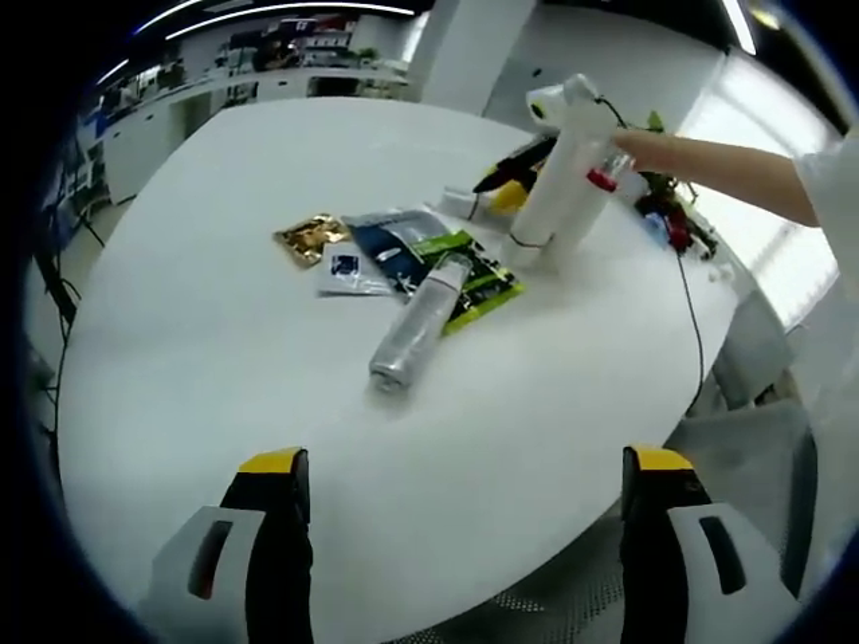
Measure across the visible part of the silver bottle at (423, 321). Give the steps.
Physical size ≈ 2.8 cm
Opposite edges: (404, 309), (441, 333)
Size in the image = √((441 − 404)² + (333 − 309)²) = 44 px
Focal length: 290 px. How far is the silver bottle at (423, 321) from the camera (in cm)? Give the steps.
Depth = focal length × physical size ÷ size in the image = 290 × 2.8 ÷ 44 = 18.5 cm
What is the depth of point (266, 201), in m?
0.240
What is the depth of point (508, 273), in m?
0.282
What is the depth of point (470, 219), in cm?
32.3
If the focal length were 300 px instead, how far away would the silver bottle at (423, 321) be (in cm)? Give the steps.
Depth = focal length × physical size ÷ size in the image = 300 × 2.8 ÷ 44 = 19.1 cm
